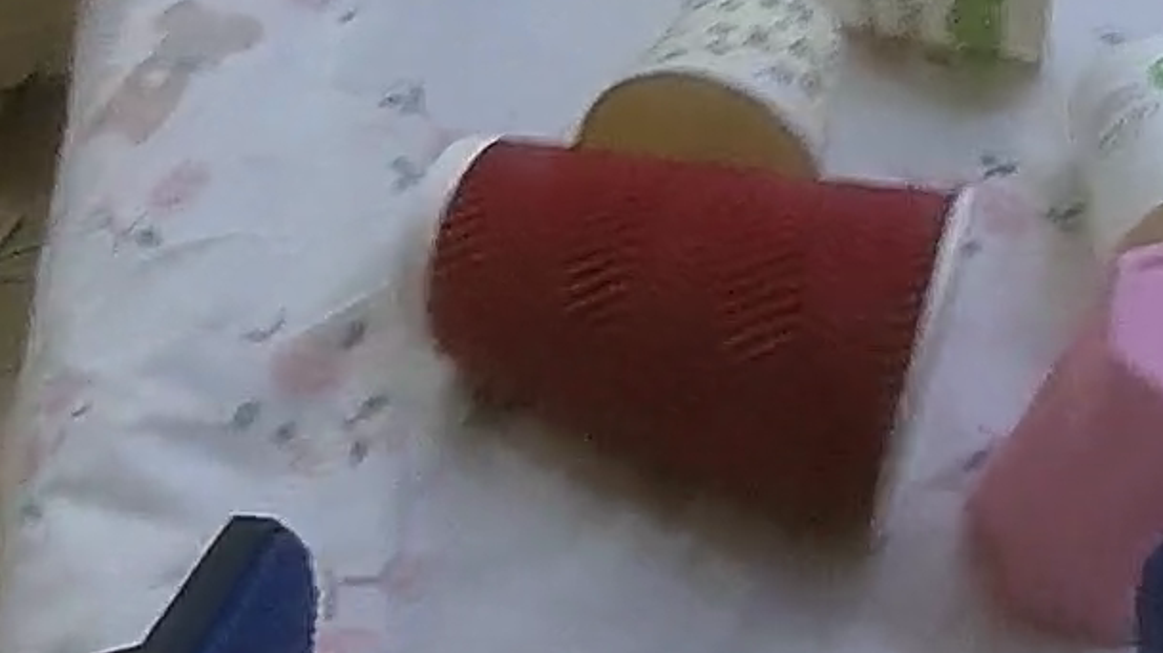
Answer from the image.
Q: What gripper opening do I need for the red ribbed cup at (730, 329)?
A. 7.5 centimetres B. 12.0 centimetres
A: A
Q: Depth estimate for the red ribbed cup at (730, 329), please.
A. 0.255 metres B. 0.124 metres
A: A
